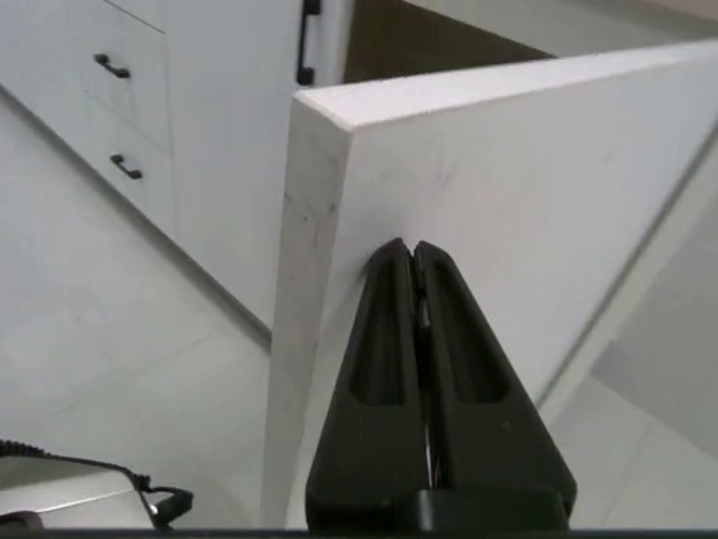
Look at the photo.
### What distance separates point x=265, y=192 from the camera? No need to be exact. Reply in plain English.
Looks like 81 centimeters.

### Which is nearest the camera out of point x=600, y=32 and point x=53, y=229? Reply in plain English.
That would be point x=600, y=32.

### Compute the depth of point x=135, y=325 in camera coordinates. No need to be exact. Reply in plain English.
Around 101 centimeters.

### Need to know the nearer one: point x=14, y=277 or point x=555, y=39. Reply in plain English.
Going with point x=555, y=39.

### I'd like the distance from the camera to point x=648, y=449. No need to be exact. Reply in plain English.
Close to 91 centimeters.

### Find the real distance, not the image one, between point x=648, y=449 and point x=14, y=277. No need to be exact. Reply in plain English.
I get 134 centimeters.

